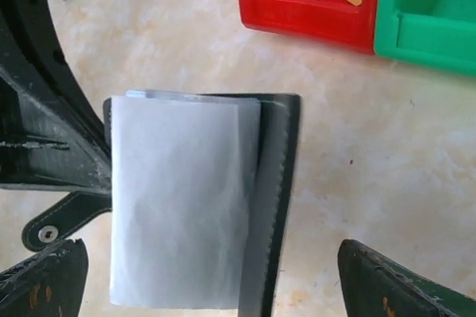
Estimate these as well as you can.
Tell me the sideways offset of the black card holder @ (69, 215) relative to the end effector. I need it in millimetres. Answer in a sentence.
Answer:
The left/right displacement of the black card holder @ (69, 215) relative to the tool tip is 70 millimetres left.
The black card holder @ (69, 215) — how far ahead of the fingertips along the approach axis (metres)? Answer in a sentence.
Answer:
The forward distance from the fingertips along the gripper's axis to the black card holder @ (69, 215) is 0.046 metres.
